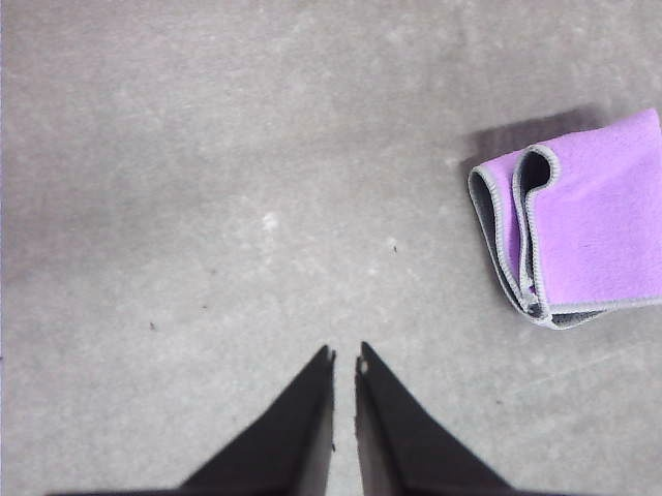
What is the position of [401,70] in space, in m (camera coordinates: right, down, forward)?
(0.038, -0.116, 0.308)

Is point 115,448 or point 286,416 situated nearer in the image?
point 286,416

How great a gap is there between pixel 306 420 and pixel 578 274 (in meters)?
0.28

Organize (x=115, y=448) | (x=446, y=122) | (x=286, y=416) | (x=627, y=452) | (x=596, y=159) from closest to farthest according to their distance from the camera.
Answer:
(x=286, y=416) < (x=115, y=448) < (x=596, y=159) < (x=446, y=122) < (x=627, y=452)

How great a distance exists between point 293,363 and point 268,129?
0.461 feet

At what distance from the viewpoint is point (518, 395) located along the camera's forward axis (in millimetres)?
317

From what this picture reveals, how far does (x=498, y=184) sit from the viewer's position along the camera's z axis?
0.972ft

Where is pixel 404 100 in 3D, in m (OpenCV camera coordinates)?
(0.040, -0.096, 0.307)

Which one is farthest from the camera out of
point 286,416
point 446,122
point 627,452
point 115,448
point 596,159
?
point 627,452

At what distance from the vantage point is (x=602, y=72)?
350 millimetres

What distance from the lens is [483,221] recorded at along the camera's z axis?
312 millimetres

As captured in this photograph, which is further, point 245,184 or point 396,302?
point 396,302

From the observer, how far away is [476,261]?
1.032 feet

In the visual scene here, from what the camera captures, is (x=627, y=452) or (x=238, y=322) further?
(x=627, y=452)

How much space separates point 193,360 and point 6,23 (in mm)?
207

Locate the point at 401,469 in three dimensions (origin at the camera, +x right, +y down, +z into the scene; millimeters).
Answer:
(9, 34, 73)

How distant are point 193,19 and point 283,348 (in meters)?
0.20

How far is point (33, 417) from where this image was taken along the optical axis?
0.24 m

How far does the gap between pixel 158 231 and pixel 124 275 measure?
0.03 meters

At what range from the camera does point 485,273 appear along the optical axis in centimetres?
31.6

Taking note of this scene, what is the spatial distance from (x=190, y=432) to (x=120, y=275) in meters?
0.10

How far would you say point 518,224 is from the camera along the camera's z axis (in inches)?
11.88

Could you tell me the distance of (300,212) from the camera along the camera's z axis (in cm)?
28.5
